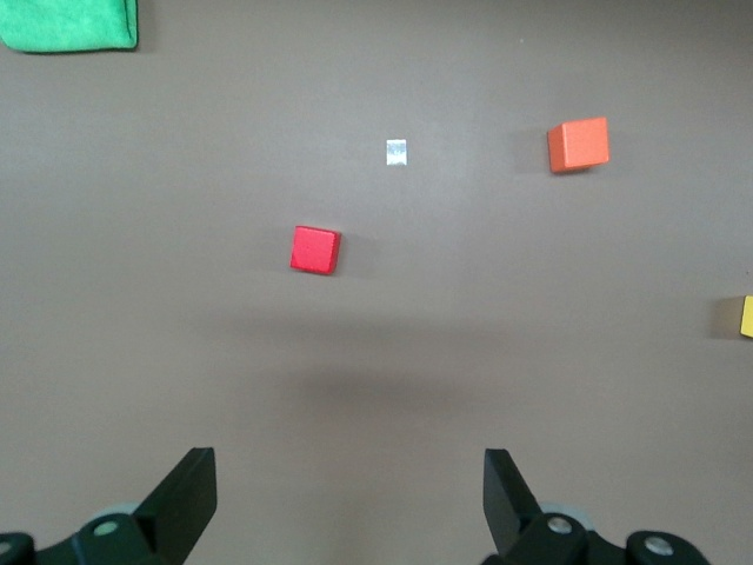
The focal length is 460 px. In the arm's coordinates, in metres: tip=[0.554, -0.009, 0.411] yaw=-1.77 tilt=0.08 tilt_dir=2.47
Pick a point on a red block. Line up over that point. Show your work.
Red block: at (315, 250)
Where the gripper would land: (383, 284)
Gap right in the picture ≈ -0.076 m
Gap up in the picture ≈ 0.049 m
Picture right, in the arm's axes = (cos(yaw), sin(yaw)) = (cos(-1.77), sin(-1.77)) = (-0.198, -0.980)
Picture up, in the arm's axes = (-sin(yaw), cos(yaw)) = (0.980, -0.198)
Move = gap right · picture right + gap up · picture up = -0.076 · (-0.198, -0.980) + 0.049 · (0.980, -0.198) = (0.063, 0.065) m
New position = tip + move = (0.554, -0.009) + (0.063, 0.065) = (0.617, 0.056) m
Distance to move = √(0.063² + 0.065²) = 0.091 m
Lined up to begin with (within 0.02 m)? 0.091 ≥ 0.02, so no
